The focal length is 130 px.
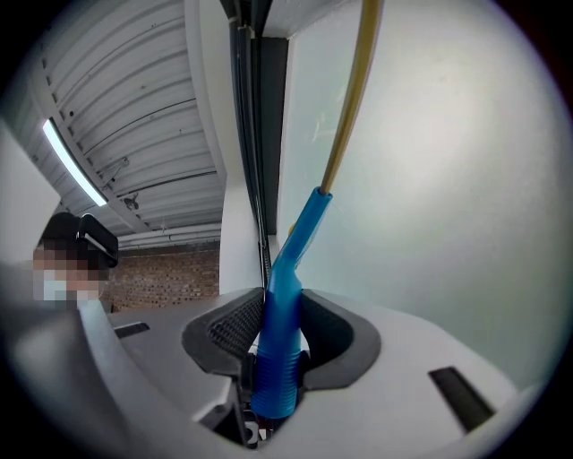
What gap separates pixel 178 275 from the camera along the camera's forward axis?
4.902ft

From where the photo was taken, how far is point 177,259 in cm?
160.7

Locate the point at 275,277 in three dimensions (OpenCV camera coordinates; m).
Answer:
(-0.007, 0.037, 0.092)

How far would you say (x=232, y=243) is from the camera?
30.48 inches

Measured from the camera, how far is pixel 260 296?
8.8 cm

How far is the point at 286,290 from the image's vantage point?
8.7 cm

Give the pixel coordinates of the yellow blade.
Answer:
[350,108]

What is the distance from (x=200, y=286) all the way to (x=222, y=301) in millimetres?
1893

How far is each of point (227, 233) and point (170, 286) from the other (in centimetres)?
151.8

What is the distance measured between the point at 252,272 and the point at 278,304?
0.662 meters

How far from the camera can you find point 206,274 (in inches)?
61.49

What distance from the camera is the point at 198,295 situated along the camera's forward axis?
4.615ft

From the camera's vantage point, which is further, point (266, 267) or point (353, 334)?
point (266, 267)

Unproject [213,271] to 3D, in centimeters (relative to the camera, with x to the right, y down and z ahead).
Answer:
(-93.8, 59.8, 160.1)

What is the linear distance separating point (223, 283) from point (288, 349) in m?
0.707

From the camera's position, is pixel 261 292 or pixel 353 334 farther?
pixel 261 292

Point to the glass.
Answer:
(457, 197)

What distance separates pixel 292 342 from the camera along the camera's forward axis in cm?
7.8

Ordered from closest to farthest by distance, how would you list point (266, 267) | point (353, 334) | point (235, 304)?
1. point (353, 334)
2. point (235, 304)
3. point (266, 267)
